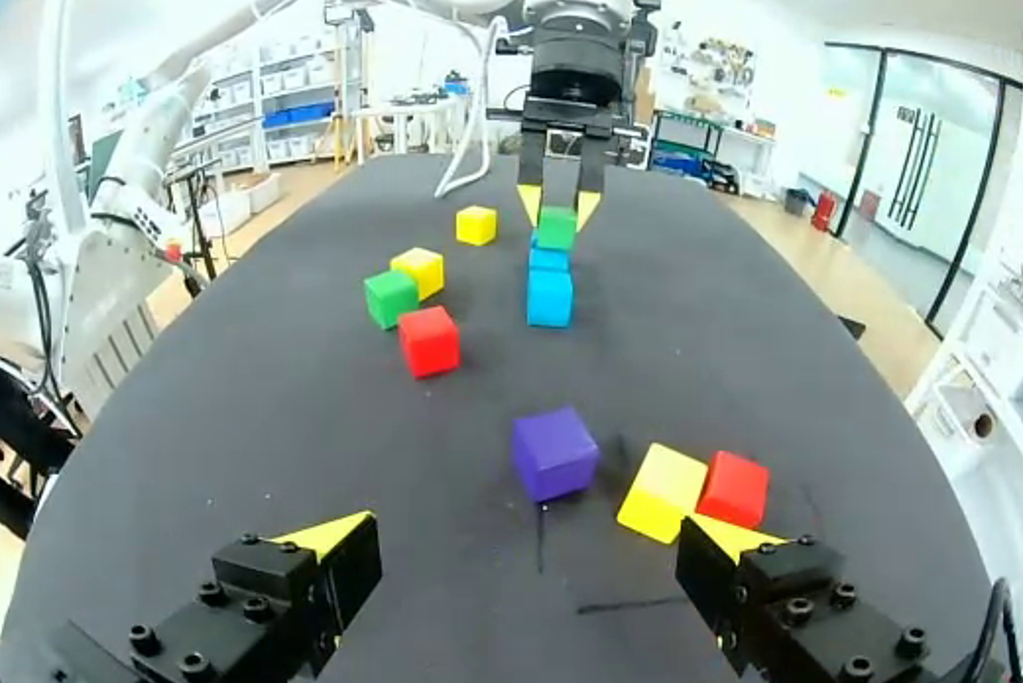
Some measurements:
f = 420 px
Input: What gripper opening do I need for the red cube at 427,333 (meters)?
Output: Roughly 0.033 meters.
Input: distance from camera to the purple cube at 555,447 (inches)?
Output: The depth is 7.1 inches.
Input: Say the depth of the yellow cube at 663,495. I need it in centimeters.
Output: Close to 16.6 centimeters.
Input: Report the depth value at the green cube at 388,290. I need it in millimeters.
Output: The depth is 269 millimeters.
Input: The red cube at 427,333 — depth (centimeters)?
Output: That's 23.5 centimeters.
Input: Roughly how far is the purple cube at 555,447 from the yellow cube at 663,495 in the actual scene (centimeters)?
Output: It comes to 5.1 centimeters.
